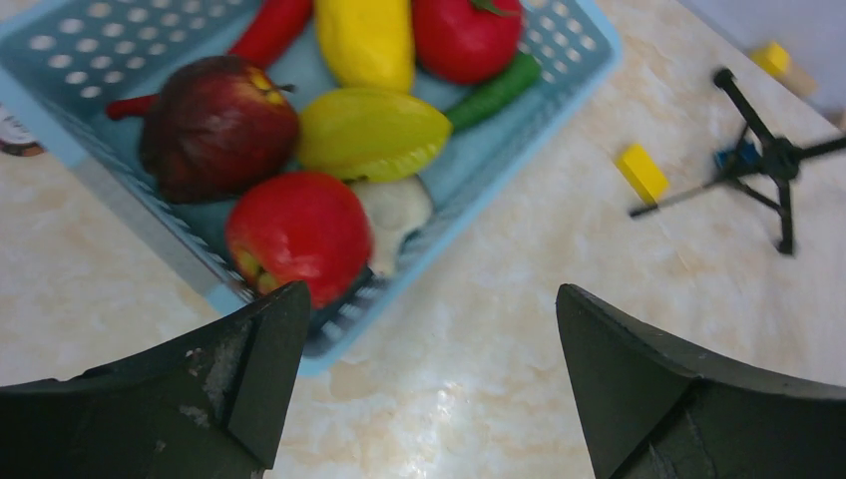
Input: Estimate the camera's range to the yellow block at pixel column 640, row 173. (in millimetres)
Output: 376 millimetres
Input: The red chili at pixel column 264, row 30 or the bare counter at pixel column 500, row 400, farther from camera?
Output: the bare counter
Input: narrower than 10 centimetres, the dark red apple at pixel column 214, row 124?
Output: yep
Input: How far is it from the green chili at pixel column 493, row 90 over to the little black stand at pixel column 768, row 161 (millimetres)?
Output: 242 millimetres
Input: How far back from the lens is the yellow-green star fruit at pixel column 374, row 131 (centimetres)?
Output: 25.7 centimetres
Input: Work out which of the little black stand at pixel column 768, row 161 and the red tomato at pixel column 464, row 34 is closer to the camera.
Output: the red tomato
